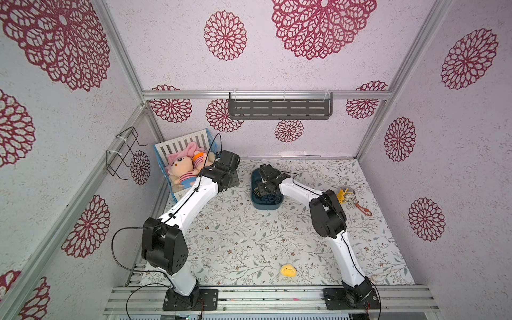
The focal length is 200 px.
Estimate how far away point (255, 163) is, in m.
1.224
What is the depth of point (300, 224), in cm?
96.5
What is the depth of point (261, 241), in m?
0.906
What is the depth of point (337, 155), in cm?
128.7
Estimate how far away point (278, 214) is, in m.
0.995
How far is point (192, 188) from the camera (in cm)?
55.1
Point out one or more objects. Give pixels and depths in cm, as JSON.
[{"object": "red orange small tool", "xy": [364, 210], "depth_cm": 100.9}, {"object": "pink plush doll", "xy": [179, 164], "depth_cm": 98.5}]
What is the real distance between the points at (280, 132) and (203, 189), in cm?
74.9
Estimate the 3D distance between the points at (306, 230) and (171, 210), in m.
0.659
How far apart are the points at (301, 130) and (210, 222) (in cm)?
72.6
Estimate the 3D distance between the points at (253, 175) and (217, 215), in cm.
28.4
